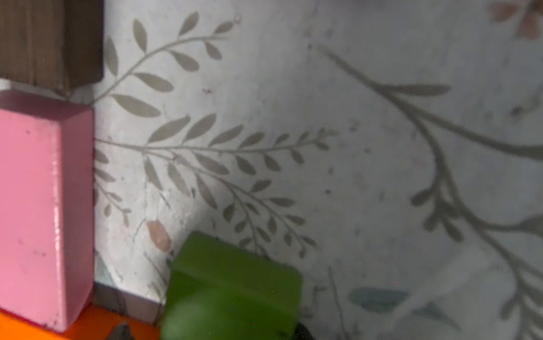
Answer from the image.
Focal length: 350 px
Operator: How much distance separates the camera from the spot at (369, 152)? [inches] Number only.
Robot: 3.2
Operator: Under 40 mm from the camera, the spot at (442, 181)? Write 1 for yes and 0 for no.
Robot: 0
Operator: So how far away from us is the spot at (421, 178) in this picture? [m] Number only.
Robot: 0.081
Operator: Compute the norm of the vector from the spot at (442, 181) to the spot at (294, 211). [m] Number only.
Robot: 0.032
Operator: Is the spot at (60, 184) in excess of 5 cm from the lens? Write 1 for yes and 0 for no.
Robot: 1
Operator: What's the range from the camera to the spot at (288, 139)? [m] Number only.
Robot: 0.082
